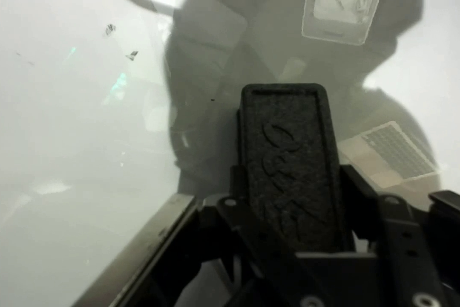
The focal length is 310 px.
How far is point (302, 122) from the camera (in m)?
0.167
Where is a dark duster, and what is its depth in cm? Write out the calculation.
Position in the image: (286, 140)
Edges: (246, 176), (338, 160)
Span in pixels = √((338 - 246)² + (176 - 160)²) = 93 px
Actual span ≈ 4.6 cm
Distance = focal length · actual span / span in pixels = 310 · 4.6 / 93 = 15.3 cm
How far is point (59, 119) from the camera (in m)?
0.177
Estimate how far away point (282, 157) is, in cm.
15.6
